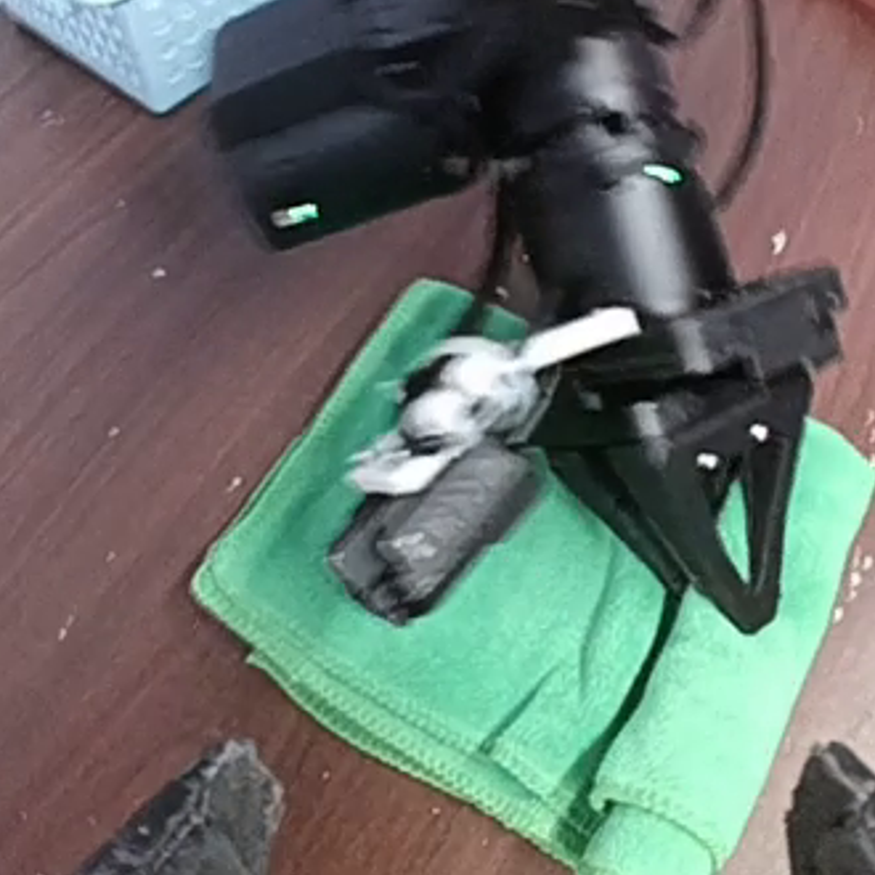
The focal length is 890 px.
**Question:** Along the approach vector, what's the offset from the TCP to the green towel at (489,698) in metres?
**Answer:** 0.125 m.

**Question:** How far to the left or right of where the gripper is pointing is the green towel at (489,698) in metres?
**Answer:** 0.011 m left.

